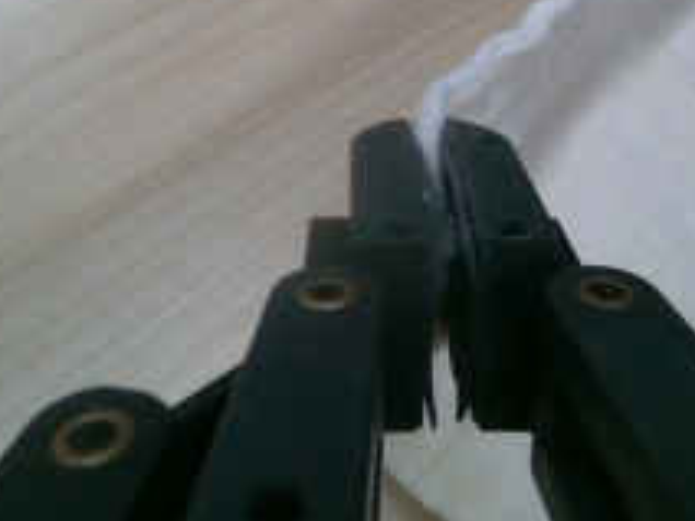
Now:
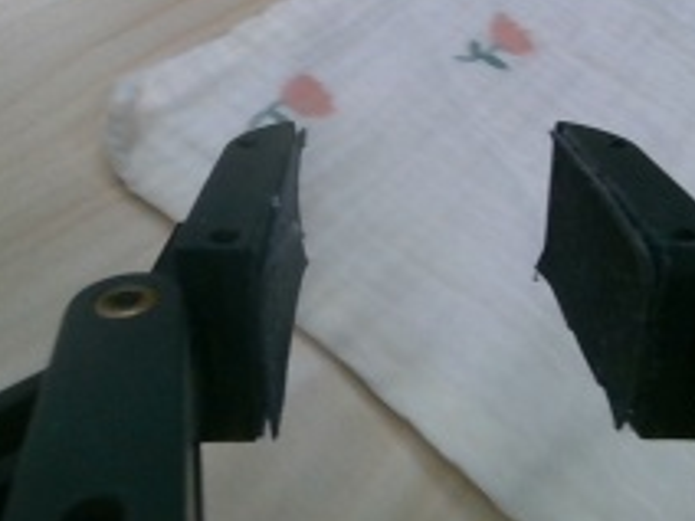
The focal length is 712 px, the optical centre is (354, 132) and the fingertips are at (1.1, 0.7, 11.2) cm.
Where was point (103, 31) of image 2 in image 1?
[50, 56]
